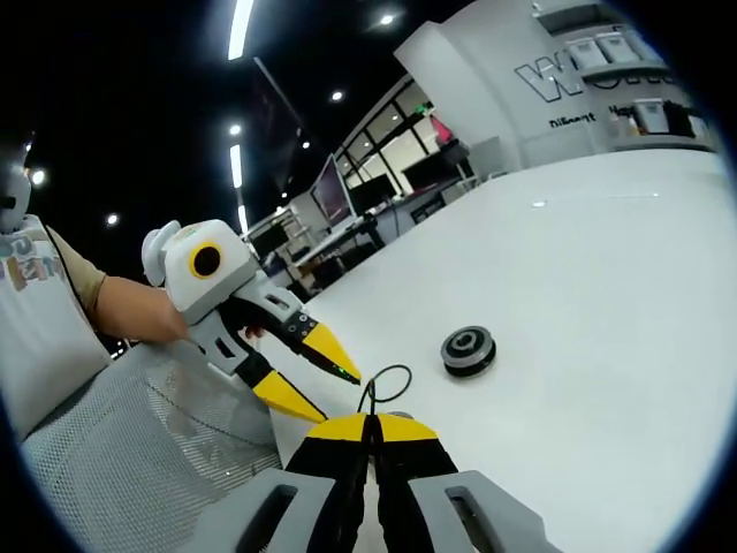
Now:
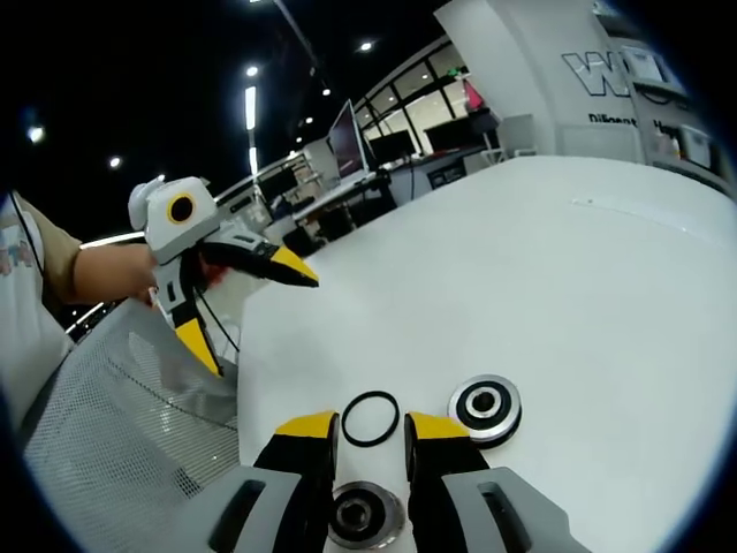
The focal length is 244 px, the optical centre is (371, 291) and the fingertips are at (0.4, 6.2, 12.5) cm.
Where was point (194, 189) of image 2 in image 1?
[219, 236]
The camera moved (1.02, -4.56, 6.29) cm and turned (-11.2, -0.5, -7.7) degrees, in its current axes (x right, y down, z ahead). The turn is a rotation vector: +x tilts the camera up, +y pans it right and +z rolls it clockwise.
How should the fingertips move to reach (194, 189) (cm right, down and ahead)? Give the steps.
Match in image 1: (219, 236)
Lens distortion: too large to triangulate
Estimated depth ≈ 16.2 cm
Right of the camera ≈ -16.0 cm
Down from the camera ≈ -9.2 cm
From the fingertips = (right, down, depth) - fingertips = (-16.0, -9.2, 16.2) - (0.4, 6.2, 12.5) = (-16.4, -15.4, 3.7) cm
Is that point where the fingertips would close? no
